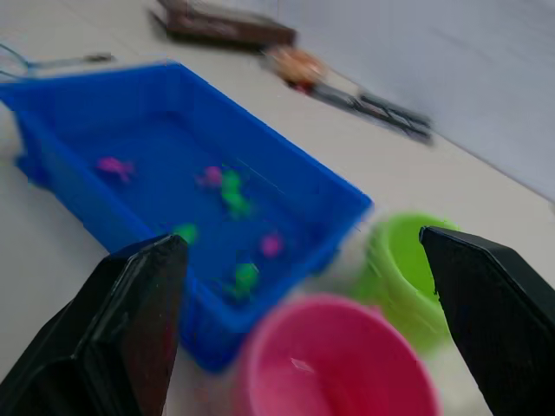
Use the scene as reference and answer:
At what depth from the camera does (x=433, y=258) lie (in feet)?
0.31

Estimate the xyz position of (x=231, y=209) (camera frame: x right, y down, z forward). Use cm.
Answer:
(-4.5, 0.3, 32.8)

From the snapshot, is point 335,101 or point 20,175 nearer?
point 20,175

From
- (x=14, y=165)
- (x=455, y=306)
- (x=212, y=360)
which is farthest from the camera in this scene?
(x=14, y=165)

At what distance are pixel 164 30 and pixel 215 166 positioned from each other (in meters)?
0.40

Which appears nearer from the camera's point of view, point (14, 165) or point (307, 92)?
point (14, 165)

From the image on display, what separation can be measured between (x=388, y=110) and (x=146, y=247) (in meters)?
0.65

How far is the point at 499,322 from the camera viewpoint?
0.07m

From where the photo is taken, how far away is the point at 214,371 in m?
0.22

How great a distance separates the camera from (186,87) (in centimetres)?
37.7

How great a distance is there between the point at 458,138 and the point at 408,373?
62.7 centimetres

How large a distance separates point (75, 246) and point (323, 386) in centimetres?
21.1

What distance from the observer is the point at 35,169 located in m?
0.28

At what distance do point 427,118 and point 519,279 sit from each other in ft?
2.34

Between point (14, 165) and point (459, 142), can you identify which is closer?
point (14, 165)

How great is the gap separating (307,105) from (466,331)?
1.777 feet

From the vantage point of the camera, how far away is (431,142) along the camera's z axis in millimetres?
618

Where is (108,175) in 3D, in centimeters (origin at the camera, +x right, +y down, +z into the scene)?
(-15.5, -2.8, 31.0)

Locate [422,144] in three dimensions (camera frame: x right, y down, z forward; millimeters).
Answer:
(259, -111, 603)

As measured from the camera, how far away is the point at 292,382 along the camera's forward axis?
22.3cm

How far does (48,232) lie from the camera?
0.26 m

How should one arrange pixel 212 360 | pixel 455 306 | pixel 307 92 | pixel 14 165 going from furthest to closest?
pixel 307 92, pixel 14 165, pixel 212 360, pixel 455 306

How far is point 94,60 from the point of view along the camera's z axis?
0.46 metres
